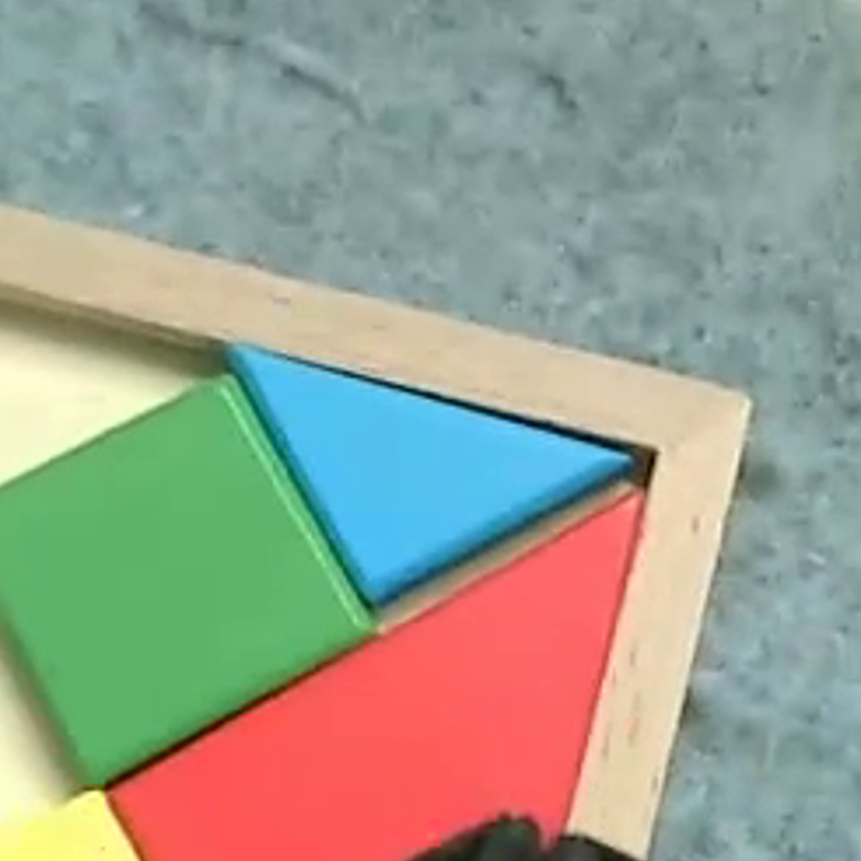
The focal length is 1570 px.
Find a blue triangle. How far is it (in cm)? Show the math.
Location: (407, 463)
Opposite edges: (380, 608), (435, 401)
Size in the image = √((435 − 380)² + (608 − 401)²) = 214 px
True size ≈ 2.4 cm
Distance from the camera = focal length × true size ÷ size in the image = 1570 × 2.4 ÷ 214 = 17.6 cm
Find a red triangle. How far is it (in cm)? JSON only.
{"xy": [407, 743], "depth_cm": 17.3}
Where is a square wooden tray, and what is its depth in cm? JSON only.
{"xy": [705, 477], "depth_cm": 18.1}
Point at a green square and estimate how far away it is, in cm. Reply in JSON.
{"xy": [159, 579], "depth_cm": 17.4}
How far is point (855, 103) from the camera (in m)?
0.20
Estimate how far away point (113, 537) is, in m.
0.17
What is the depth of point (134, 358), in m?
0.18
